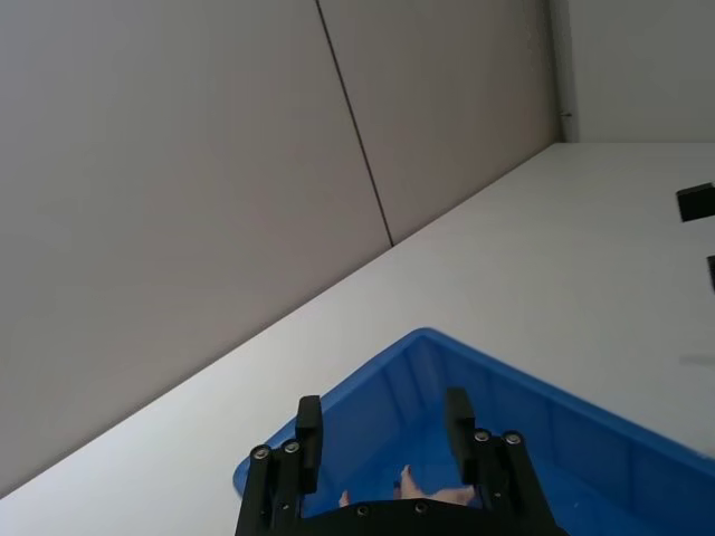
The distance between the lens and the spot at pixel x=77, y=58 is 39.4 cm.
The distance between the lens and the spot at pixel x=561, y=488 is 27.1 cm.
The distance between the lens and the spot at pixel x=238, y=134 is 49.3 cm.
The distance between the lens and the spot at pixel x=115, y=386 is 46.5 cm.
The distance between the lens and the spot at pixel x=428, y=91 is 63.8 cm.
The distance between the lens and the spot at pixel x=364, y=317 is 50.8 cm.
